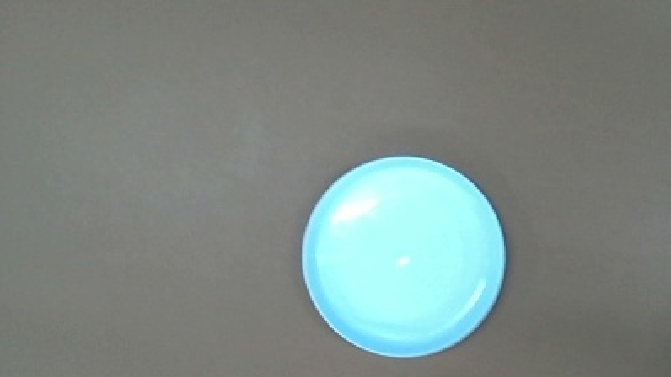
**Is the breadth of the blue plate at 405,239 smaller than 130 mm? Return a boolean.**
False

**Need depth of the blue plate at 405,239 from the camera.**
~61.2 cm.

